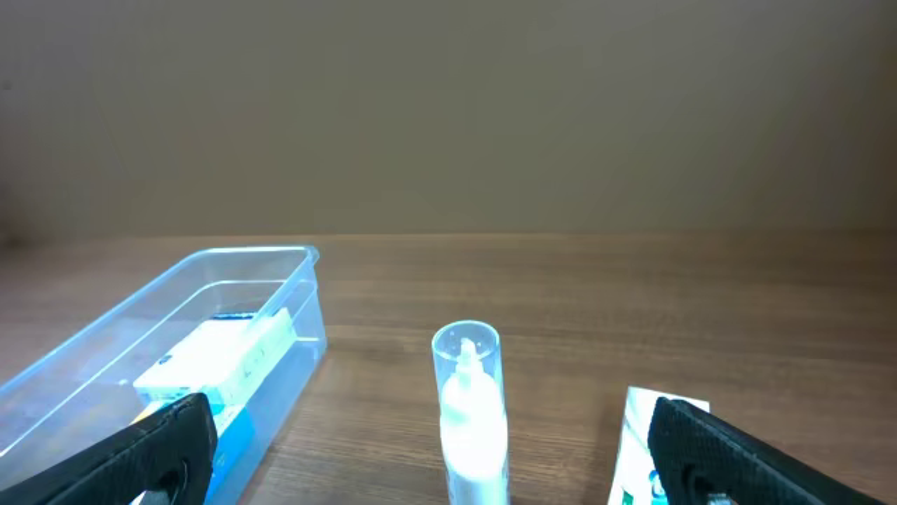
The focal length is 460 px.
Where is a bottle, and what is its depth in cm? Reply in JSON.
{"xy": [466, 341], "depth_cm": 19.3}
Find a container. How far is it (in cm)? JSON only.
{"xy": [73, 399], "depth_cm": 30.5}
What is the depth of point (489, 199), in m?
0.602
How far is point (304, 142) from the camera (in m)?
0.622
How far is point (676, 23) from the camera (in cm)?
46.0
